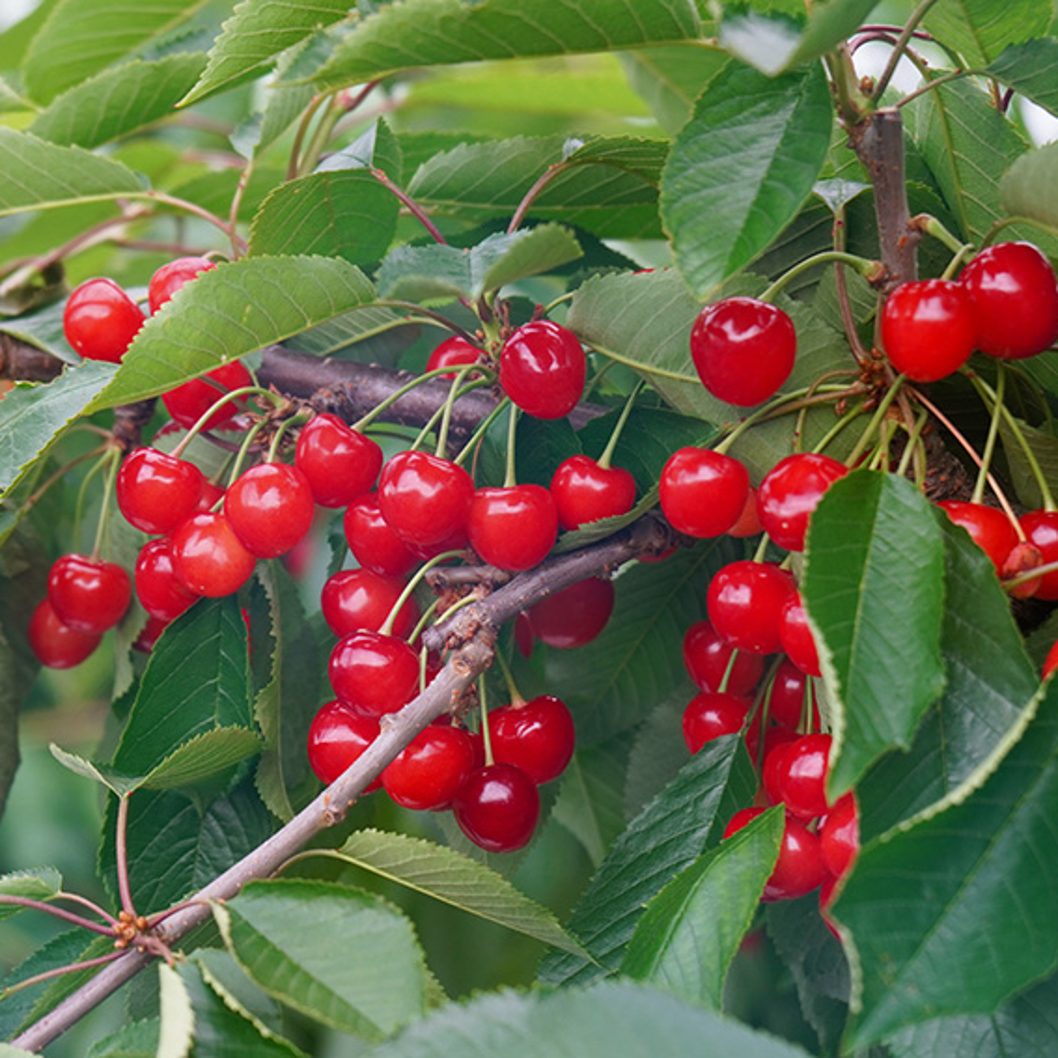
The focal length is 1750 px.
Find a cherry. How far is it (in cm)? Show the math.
Position in the image: (1014, 301)
Edges: (999, 243), (1029, 355)
Size in pixels = sqrt((1029 - 999)^2 + (355 - 243)^2) = 116 px
True size: about 2.3 cm
Depth = focal length * true size / size in pixels = 1750 * 2.3 / 116 = 34.7 cm
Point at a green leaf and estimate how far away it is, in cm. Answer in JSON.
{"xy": [974, 874], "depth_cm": 30.5}
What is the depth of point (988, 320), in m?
0.355
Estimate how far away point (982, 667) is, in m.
0.330
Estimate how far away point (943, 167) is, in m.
0.429
